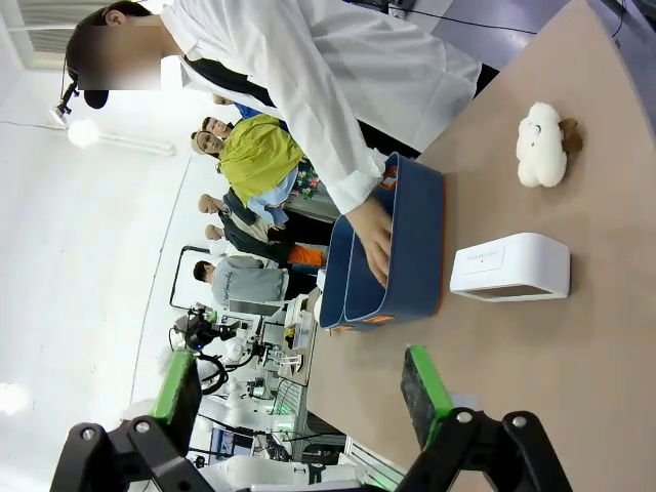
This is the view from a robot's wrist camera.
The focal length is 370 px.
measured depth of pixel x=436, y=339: 53.6 centimeters
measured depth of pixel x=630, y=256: 24.0 centimeters
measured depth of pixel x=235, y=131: 216.4 centimeters
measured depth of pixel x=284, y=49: 53.5 centimeters
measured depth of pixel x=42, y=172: 429.8 centimeters
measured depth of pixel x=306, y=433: 197.2 centimeters
